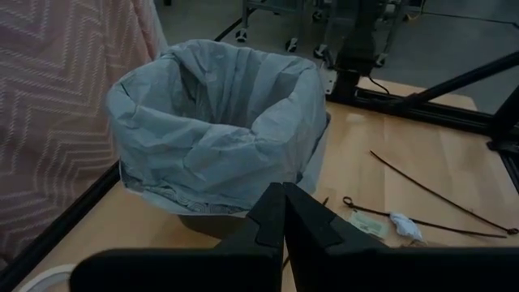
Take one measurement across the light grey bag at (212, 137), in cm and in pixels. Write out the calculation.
Actual size ≈ 21.3 cm
Edges: (109, 118), (323, 159)
Apparent size = √((323 - 109)² + (159 - 118)²) = 218 px
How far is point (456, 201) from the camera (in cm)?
47.8
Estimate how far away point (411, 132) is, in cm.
62.5
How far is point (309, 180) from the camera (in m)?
0.265
